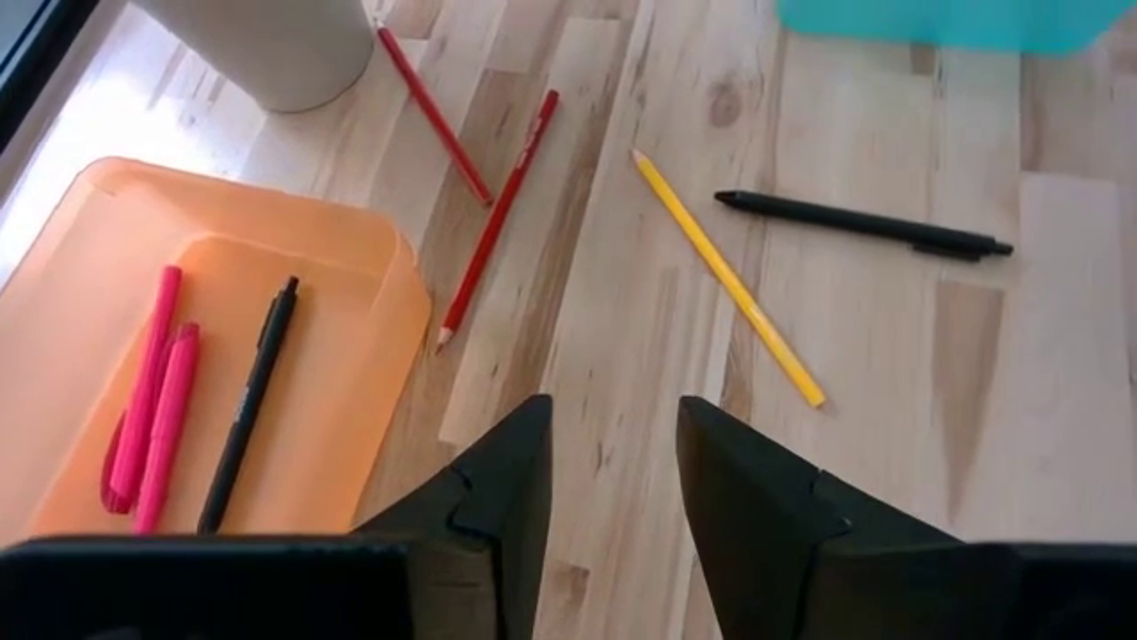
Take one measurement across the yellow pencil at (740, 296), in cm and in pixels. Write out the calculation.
Physical size ≈ 17.0 cm
Edge pixels: (633, 150), (820, 405)
Apparent size = √((820 - 633)² + (405 - 150)²) = 316 px
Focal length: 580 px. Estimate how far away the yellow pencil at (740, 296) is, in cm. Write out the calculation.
Depth = focal length × physical size / apparent size = 580 × 17.0 / 316 = 31.2 cm
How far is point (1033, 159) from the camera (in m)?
0.30
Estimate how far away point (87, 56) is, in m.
0.41
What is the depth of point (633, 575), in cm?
25.9
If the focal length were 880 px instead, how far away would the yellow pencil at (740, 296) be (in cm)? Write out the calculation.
Depth = focal length × physical size / apparent size = 880 × 17.0 / 316 = 47.3 cm
